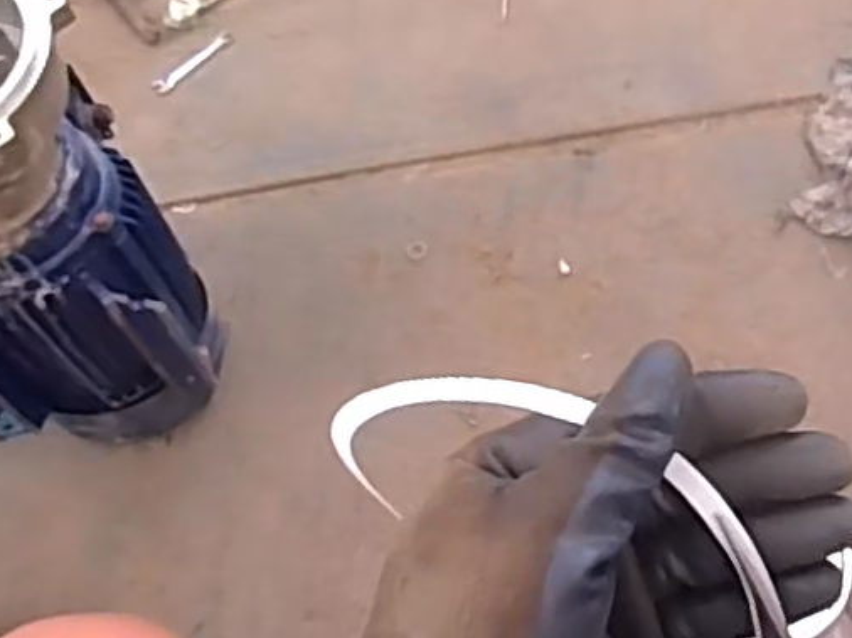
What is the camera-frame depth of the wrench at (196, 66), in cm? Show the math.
Edge pixels: (155, 93), (230, 36)
True size across the view ≈ 11.7 cm
Size in the image = √((230 − 155)² + (93 − 36)²) = 94 px
Focal length ≈ 1050 px
Distance = focal length × true size / size in the image = 1050 × 11.7 / 94 = 130.7 cm
